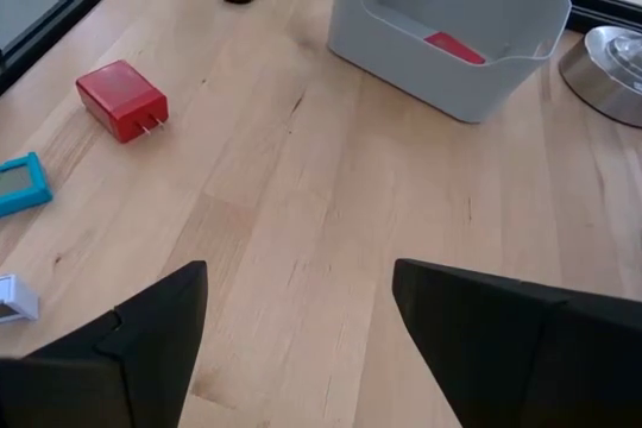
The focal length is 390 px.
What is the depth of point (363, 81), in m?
0.384
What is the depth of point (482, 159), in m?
0.348
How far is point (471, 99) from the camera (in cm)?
35.2
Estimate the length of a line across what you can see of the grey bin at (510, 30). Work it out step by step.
Physical size ~ 16.5 cm
Opposite edges: (350, 61), (545, 61)
Size in pixels = 545 - 350 = 195 px
